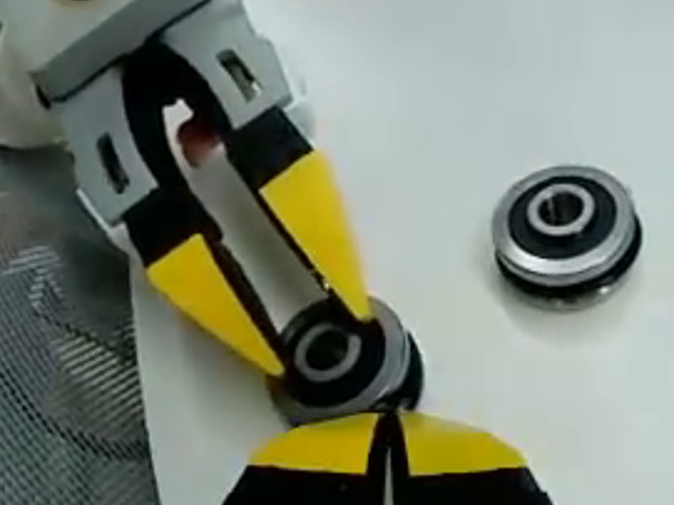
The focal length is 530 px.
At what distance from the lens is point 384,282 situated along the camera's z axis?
17.5cm

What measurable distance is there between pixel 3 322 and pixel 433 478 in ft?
0.65

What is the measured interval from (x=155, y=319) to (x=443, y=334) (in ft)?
0.41

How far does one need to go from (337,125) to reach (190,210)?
118 millimetres

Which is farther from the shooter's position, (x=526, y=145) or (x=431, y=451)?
(x=526, y=145)

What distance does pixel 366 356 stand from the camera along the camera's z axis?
135mm

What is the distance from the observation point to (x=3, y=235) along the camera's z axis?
0.23 m

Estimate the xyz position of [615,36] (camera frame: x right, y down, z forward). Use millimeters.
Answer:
(132, -99, 208)

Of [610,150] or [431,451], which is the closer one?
[431,451]

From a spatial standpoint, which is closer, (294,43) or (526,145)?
(526,145)

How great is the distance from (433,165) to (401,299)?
63 mm

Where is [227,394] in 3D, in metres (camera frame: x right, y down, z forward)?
(-0.037, 0.049, 0.172)

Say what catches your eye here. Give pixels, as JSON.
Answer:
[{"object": "rubber ring", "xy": [374, 391]}]

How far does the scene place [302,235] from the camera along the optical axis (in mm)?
142

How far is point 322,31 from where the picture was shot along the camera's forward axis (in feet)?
1.14

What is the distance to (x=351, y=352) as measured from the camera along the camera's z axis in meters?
0.14

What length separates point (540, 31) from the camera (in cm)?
23.6

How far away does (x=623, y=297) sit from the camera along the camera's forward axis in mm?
132
